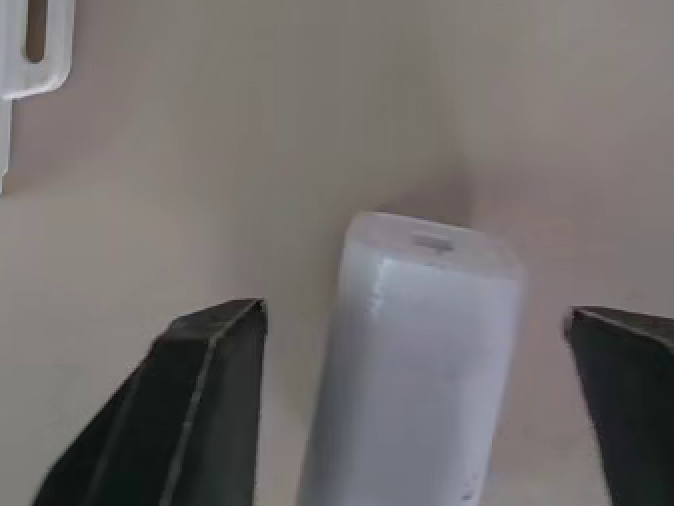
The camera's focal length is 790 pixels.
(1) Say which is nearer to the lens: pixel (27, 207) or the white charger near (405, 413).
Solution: The white charger near (405, 413).
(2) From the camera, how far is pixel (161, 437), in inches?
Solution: 2.7 inches.
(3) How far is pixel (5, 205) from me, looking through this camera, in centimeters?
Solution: 13.8 centimeters.
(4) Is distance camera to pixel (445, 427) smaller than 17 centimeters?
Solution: Yes.
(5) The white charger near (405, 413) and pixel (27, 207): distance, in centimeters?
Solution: 7.8 centimeters.
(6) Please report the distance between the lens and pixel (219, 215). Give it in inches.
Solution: 5.4 inches.
